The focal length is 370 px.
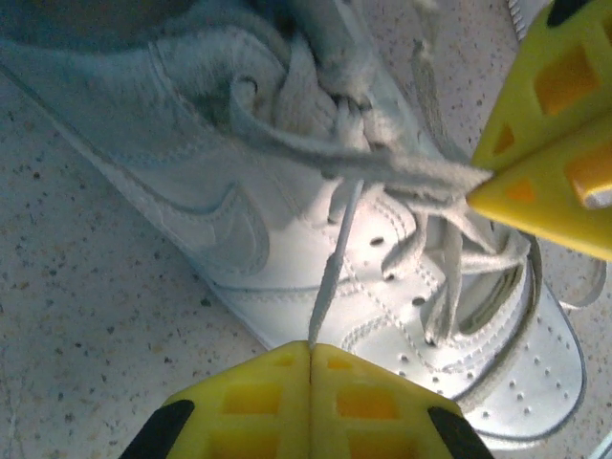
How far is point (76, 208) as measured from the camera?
15.2 cm

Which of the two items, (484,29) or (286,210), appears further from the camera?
(484,29)

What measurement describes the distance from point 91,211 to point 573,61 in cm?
16.4

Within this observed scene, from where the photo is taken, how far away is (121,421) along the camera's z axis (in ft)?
0.489

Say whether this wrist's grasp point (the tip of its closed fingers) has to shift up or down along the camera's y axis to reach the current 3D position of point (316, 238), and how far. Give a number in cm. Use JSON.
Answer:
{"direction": "up", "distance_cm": 3.2}

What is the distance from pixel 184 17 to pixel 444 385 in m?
0.122

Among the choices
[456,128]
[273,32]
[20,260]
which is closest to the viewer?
[273,32]

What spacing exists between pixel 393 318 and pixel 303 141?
0.217ft

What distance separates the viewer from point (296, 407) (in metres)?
0.063

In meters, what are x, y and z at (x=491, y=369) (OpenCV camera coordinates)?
(0.059, 0.045, 0.118)

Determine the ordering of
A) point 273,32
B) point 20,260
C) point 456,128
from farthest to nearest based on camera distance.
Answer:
point 456,128
point 20,260
point 273,32

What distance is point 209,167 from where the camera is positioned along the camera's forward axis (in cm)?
8.5

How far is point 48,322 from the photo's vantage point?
146 millimetres

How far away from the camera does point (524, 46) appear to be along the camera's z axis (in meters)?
0.075

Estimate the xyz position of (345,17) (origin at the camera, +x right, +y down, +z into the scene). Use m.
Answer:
(0.007, -0.039, 0.069)

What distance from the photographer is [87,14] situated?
0.072 meters

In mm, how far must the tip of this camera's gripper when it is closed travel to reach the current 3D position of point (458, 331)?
47

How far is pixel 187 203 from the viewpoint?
0.098 meters

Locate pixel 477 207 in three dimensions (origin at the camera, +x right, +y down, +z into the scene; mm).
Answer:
(38, -5, 82)

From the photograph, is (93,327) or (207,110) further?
(93,327)

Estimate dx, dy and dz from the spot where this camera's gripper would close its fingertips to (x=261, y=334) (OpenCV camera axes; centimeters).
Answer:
(-1.8, 0.5, 4.5)

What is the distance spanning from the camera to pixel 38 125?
0.152 metres

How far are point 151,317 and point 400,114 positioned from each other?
0.424ft

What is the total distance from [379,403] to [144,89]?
0.076 m

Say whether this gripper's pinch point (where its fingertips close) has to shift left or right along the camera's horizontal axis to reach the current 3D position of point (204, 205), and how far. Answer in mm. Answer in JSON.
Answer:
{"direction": "left", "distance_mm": 28}

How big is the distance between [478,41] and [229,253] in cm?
19.3

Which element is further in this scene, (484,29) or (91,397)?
(484,29)
